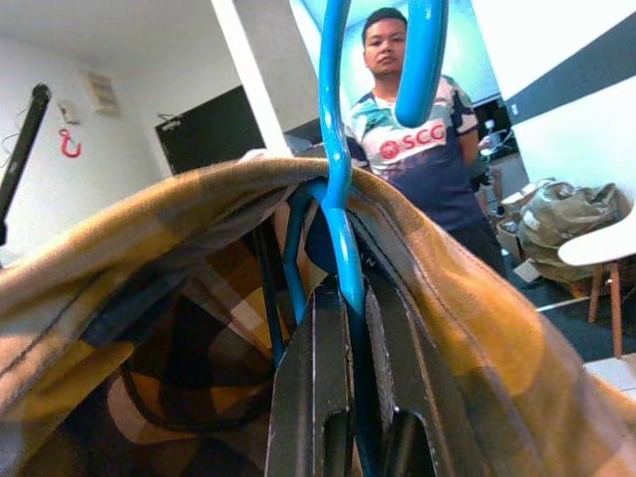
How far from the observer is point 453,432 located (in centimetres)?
6.4

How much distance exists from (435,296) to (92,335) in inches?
3.21

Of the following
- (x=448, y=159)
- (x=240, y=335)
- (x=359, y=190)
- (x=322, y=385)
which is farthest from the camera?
(x=448, y=159)

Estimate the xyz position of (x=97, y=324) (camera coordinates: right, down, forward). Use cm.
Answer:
(-4.9, 2.0, 8.8)

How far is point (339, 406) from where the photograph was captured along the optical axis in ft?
0.21

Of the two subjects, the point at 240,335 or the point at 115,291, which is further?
the point at 240,335

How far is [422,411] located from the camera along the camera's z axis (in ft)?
0.21

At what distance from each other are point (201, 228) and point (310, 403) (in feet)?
0.16

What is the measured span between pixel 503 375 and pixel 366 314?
0.129 ft

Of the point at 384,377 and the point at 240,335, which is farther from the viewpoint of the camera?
the point at 240,335

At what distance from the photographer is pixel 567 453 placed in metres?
0.09

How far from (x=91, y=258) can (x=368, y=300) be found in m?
0.06

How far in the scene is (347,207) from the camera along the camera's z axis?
11.1cm

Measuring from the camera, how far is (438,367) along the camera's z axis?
0.240 ft

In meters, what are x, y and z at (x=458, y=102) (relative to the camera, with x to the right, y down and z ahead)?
(0.356, -0.336, 1.016)

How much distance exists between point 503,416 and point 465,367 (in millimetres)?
14

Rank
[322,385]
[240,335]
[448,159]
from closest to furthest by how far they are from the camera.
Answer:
[322,385]
[240,335]
[448,159]

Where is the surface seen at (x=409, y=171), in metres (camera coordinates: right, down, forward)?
(0.235, -0.163, 1.036)

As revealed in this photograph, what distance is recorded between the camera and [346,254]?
0.09 m

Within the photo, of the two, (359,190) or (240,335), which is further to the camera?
(240,335)

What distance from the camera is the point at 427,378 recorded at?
71 millimetres

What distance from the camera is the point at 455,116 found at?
3.347ft

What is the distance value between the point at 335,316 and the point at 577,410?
65 mm
